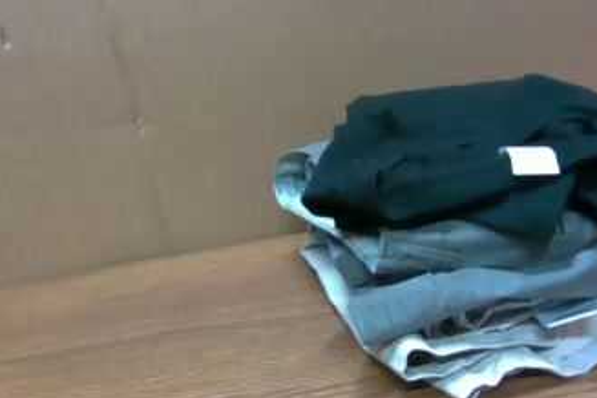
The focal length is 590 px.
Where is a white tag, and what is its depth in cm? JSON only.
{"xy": [534, 157], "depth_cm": 35.4}
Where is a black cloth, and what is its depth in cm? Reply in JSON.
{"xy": [411, 170], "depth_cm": 37.1}
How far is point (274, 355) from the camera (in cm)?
44.4
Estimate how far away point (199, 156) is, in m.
0.603
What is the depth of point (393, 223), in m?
0.369
